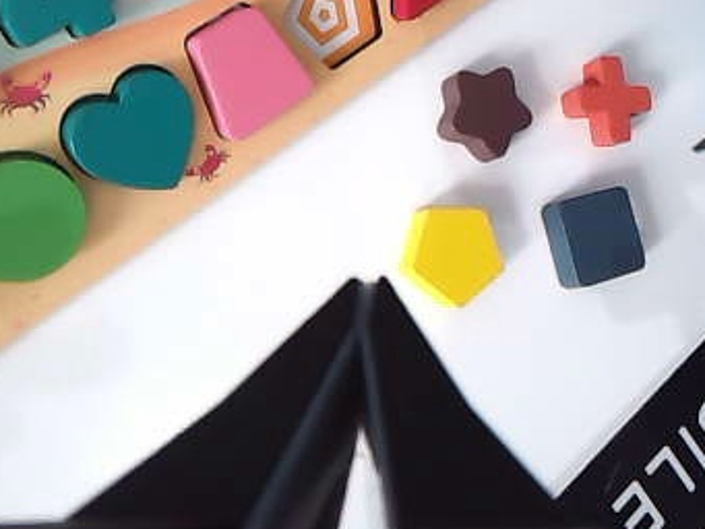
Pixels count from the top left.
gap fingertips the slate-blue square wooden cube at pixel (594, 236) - 0.218 meters
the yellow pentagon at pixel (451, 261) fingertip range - 0.181 meters
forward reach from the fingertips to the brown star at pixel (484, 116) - 0.192 meters
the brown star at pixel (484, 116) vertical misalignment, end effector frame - down 0.054 meters
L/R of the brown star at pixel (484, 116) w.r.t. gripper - right
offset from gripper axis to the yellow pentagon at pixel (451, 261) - right 0.011 meters, down 0.091 meters
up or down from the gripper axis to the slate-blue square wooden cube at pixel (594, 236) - down
